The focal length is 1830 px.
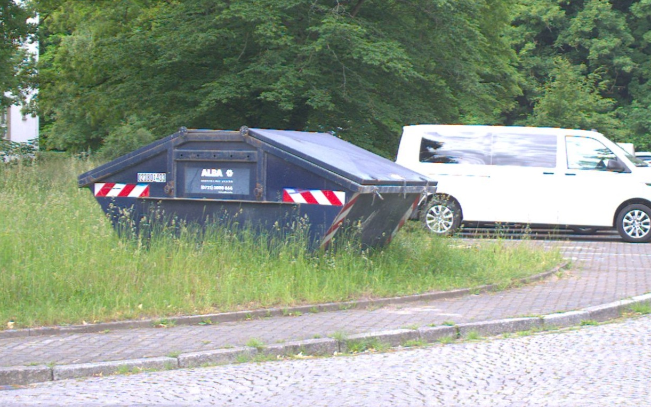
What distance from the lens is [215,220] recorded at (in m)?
19.2

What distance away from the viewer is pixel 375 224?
1845cm

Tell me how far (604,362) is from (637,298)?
5718mm

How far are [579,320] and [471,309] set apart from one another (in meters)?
1.17

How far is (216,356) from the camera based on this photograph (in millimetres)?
14191

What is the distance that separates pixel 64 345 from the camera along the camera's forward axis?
14705 mm

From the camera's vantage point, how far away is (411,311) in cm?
1755

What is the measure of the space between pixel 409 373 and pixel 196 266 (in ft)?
16.9

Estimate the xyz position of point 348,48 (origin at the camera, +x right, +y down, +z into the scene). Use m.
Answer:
(0.63, -4.22, 49.87)

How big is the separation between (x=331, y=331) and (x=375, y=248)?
3.03 m

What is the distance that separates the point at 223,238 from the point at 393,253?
1820 millimetres

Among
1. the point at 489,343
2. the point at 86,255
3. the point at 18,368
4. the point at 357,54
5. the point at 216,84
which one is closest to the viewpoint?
the point at 18,368

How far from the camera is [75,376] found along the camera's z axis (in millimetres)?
13553

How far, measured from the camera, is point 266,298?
1685 cm

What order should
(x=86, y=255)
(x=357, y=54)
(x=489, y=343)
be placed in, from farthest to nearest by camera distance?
1. (x=357, y=54)
2. (x=86, y=255)
3. (x=489, y=343)

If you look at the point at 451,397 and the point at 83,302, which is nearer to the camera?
the point at 451,397

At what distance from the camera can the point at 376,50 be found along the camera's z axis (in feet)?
150

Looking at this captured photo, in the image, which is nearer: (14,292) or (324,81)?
(14,292)

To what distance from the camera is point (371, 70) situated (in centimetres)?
4745

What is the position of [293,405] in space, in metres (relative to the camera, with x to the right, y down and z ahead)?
(-0.19, 1.20, 11.00)

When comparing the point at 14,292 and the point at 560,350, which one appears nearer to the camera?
the point at 560,350

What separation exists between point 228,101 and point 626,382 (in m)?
35.7

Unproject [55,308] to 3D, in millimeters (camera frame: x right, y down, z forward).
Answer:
(-2332, 898, 15843)
